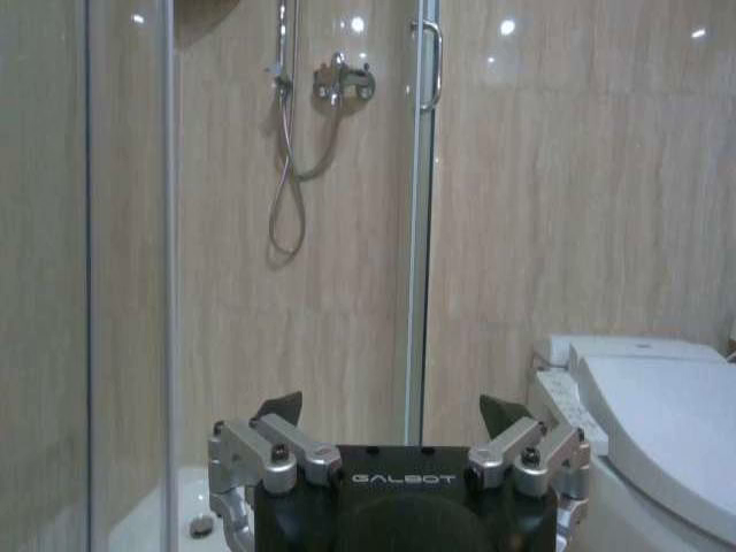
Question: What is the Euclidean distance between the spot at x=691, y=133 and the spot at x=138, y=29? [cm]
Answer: They're about 158.1 cm apart.

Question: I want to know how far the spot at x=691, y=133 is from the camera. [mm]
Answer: 1257 mm or so.

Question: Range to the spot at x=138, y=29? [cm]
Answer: The spot at x=138, y=29 sits about 53.0 cm away.

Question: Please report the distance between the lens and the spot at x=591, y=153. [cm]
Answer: Estimated at 127.4 cm.

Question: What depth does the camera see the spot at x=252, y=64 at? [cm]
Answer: The camera is 130.1 cm from the spot at x=252, y=64.

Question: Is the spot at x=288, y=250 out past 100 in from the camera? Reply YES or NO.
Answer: NO

